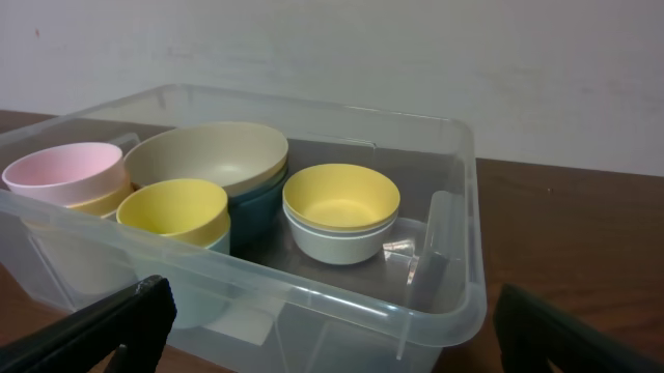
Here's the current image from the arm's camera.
Measured along the approach axis, the fingertips are short of the container at 367,316 by 1.4in.
In the wrist camera view, aligning the jaws with the container at 367,316 takes a move of 0.6in to the right and 1.5in down.
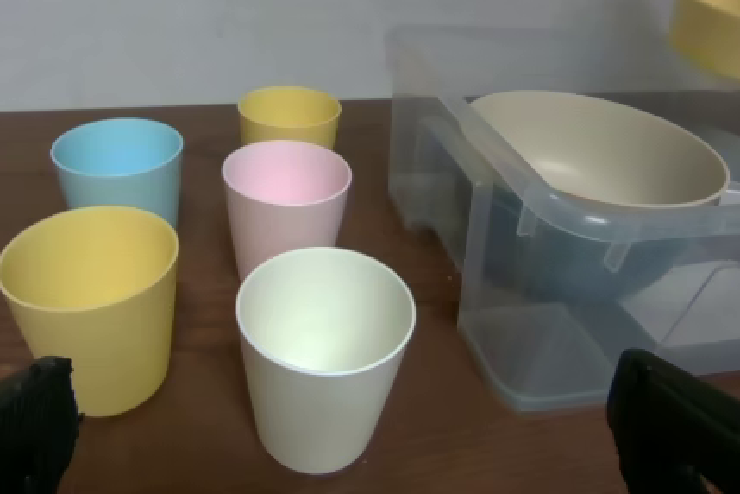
Measured along the approach axis, the fingertips are short of the container at 732,287 by 6.0in.
